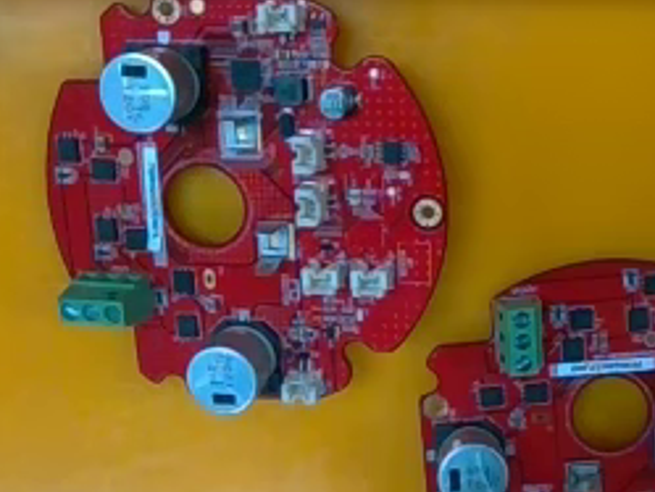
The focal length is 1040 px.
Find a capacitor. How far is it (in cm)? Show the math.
Position in the image: (140, 93)
Edge pixels: (101, 90), (198, 90)
Span in pixels = 198 − 101 = 97 px
Actual span ≈ 1.9 cm
Depth = focal length × actual span ÷ span in pixels = 1040 × 1.9 ÷ 97 = 20.4 cm
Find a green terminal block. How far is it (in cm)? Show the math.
Position in the image: (88, 303)
Edge pixels: (59, 301), (156, 301)
Span in pixels = 156 − 59 = 97 px
Actual span ≈ 2.1 cm
Depth = focal length × actual span ÷ span in pixels = 1040 × 2.1 ÷ 97 = 22.5 cm
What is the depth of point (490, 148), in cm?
23.3
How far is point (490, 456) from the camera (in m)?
0.234
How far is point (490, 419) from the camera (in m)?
0.249
